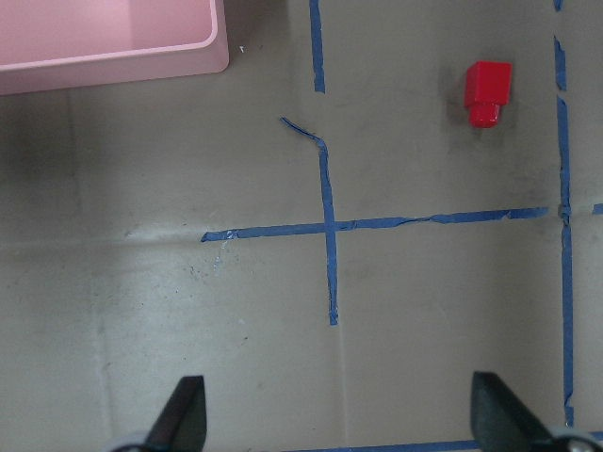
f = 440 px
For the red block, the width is 3.8 cm.
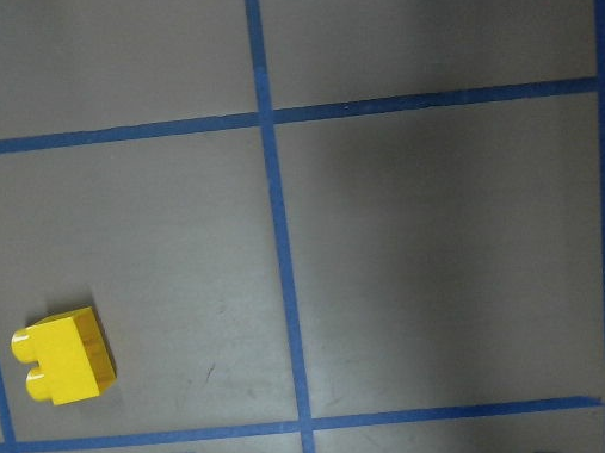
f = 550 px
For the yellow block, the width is 5.6 cm.
